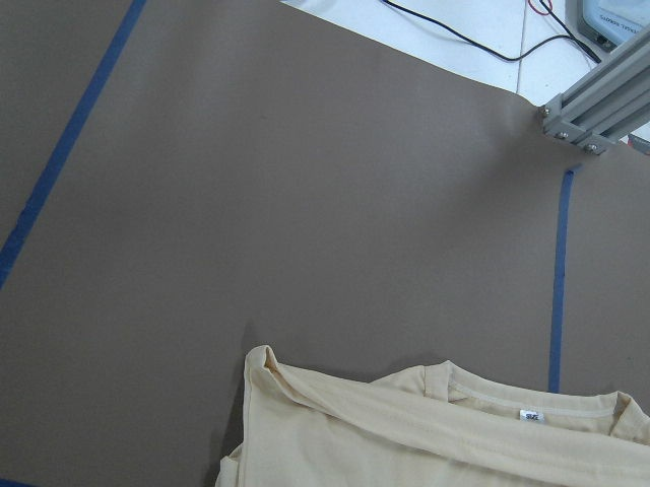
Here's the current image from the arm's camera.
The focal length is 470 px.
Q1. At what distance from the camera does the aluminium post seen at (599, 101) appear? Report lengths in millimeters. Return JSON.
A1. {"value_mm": 397}

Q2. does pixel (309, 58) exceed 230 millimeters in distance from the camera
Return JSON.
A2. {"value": true}

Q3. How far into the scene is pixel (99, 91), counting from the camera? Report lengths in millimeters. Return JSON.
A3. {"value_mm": 342}

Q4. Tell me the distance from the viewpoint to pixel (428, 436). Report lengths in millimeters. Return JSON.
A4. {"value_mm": 327}

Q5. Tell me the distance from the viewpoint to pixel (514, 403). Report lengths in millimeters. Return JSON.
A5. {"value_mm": 354}

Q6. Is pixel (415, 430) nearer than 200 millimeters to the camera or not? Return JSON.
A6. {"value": false}

